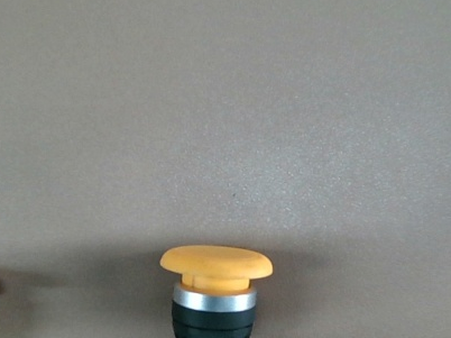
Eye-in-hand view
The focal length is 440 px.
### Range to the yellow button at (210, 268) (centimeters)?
15.1

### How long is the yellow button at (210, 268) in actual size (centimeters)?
3.6

